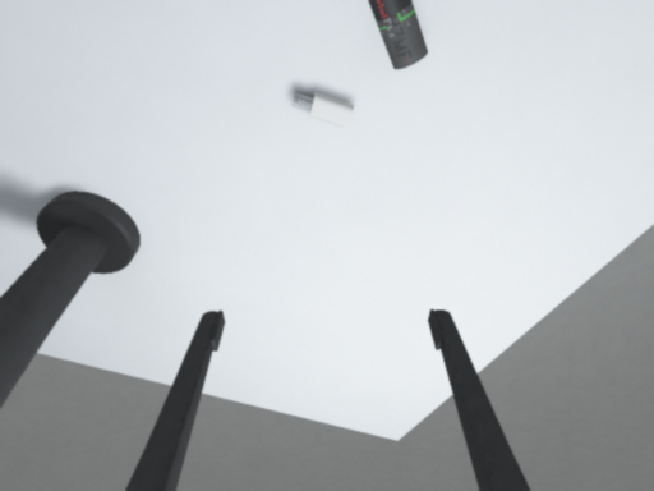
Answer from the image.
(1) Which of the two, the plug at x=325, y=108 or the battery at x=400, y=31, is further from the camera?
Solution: I think the plug.
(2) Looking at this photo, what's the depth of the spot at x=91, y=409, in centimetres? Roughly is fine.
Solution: That's 231 cm.
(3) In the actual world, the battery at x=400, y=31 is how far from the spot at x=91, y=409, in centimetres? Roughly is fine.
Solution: Just about 277 cm.
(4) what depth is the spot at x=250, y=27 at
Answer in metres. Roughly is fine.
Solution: About 0.28 m.
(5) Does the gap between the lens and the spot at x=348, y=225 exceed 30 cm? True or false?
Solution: True
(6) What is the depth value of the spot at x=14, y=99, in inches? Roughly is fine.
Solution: It's roughly 12 in from the lens.
